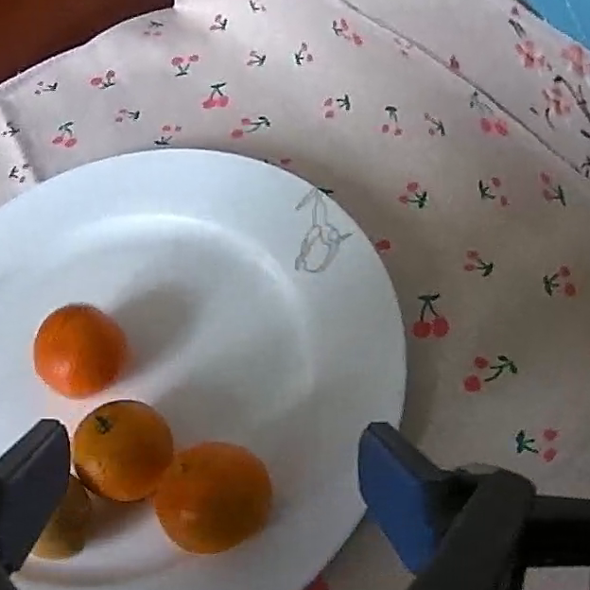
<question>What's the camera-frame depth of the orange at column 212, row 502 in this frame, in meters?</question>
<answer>about 0.180 m</answer>
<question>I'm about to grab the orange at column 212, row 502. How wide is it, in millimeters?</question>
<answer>about 33 mm</answer>
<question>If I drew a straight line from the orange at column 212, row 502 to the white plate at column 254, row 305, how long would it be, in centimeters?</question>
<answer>about 8.3 cm</answer>
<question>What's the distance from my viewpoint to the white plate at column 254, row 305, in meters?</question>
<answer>about 0.245 m</answer>
